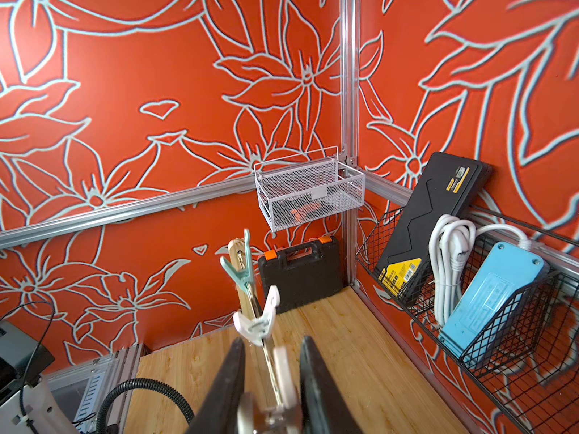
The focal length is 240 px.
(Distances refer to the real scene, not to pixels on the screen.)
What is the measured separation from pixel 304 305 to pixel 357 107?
23.25 inches

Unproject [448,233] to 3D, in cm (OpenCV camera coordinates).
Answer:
(21.6, 2.1, 34.8)

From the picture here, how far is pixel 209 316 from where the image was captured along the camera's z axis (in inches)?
31.66

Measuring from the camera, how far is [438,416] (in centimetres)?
54.1

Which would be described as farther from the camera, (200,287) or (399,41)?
(200,287)

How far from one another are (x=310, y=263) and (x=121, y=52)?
2.251 ft

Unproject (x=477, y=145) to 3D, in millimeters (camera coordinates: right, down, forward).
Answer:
(294, -106, 402)

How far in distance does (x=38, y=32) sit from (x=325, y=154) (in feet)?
2.21

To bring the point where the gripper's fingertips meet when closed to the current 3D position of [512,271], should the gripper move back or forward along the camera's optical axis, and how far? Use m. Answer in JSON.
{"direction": "forward", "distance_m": 0.226}

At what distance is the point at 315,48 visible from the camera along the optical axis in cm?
60.1

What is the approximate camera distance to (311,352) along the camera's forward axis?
0.09 m

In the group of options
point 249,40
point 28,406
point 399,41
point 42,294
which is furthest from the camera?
point 42,294

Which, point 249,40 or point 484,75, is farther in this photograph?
point 249,40

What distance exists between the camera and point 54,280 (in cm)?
60.2

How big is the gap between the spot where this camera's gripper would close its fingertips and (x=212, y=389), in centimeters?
3.1

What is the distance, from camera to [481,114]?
38.5cm

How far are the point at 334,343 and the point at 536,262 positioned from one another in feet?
1.68

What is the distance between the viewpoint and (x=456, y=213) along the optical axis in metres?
0.38

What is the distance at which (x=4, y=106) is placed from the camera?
0.45 metres

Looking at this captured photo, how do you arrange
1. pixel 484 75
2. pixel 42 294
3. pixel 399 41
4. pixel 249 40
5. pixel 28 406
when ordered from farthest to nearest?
pixel 42 294, pixel 249 40, pixel 399 41, pixel 484 75, pixel 28 406

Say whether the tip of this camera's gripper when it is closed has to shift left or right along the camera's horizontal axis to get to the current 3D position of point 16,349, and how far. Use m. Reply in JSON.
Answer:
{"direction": "left", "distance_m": 0.322}

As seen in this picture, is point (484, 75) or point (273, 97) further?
point (273, 97)

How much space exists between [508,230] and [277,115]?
0.51 m

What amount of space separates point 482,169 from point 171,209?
25.78 inches

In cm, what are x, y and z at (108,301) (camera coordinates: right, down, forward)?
(-52.4, 22.7, 67.1)

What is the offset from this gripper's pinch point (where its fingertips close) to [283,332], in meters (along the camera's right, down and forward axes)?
(-0.015, 0.278, 0.649)

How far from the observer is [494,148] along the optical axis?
1.252 feet
